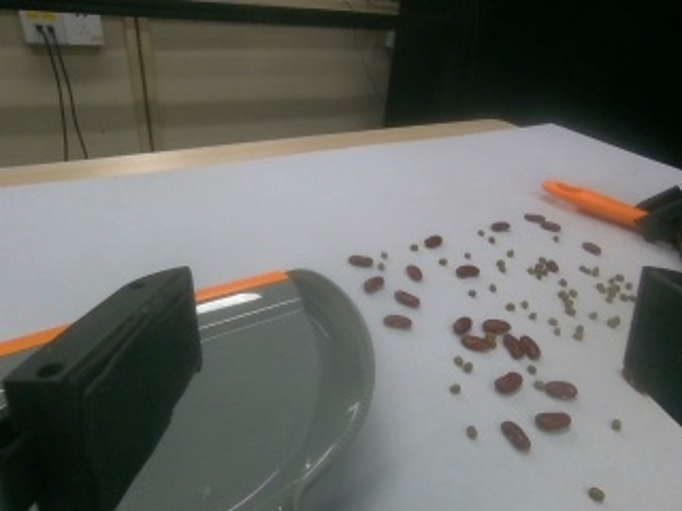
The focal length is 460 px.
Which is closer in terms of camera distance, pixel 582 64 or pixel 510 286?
pixel 510 286

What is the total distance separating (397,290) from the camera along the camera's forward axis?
27.2cm

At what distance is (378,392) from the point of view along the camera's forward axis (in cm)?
21.1

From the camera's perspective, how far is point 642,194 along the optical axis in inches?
18.33

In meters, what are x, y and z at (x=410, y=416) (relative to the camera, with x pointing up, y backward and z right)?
(-0.070, -0.201, 0.030)

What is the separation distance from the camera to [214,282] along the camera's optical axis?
0.270m

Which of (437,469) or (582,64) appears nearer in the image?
(437,469)

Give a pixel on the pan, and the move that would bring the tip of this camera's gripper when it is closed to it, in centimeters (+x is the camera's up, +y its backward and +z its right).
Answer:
(265, 392), offset (-5.4, -9.1, -4.9)

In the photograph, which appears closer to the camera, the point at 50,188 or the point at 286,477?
the point at 286,477

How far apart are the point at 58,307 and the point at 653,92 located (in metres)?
0.965

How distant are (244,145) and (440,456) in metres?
0.421

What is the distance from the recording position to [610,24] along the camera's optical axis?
888 millimetres

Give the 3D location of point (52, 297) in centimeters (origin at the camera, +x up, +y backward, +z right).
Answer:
(-2.2, -24.7, -15.1)

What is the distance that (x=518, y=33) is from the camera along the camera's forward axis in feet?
3.757

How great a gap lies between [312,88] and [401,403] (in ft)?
5.172

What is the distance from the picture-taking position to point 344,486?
171 mm

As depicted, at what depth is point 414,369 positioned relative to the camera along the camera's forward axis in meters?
0.225

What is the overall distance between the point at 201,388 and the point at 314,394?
0.049 meters
